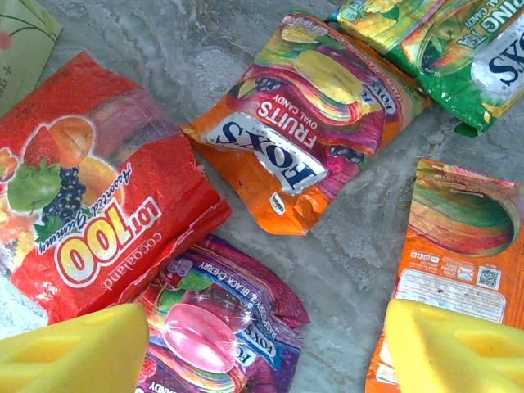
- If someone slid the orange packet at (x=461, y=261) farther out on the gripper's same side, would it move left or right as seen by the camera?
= right
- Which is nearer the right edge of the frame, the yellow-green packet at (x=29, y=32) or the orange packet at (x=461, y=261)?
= the orange packet
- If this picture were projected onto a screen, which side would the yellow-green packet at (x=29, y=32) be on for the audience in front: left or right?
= left
